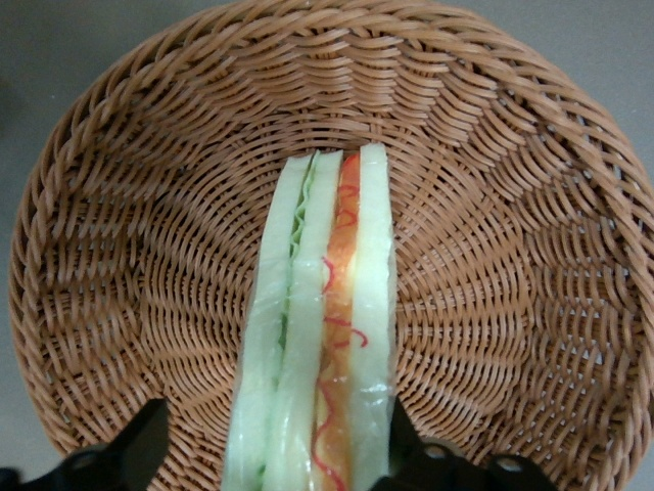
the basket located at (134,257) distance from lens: 21.4 centimeters.
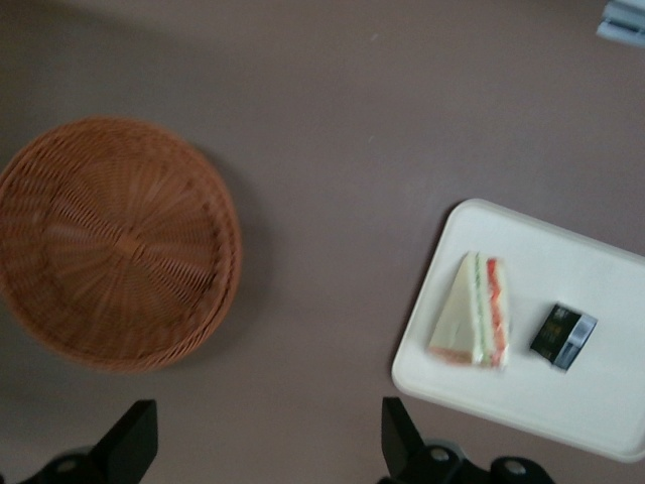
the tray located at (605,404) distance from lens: 52.9 centimeters.
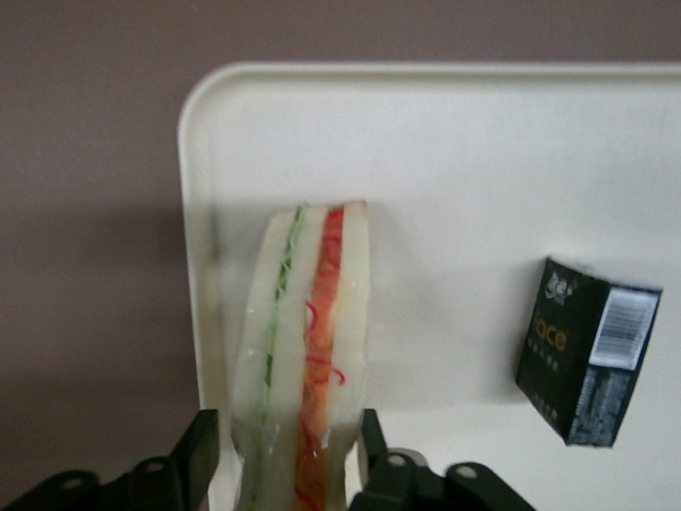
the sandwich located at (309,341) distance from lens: 14.4 centimeters.
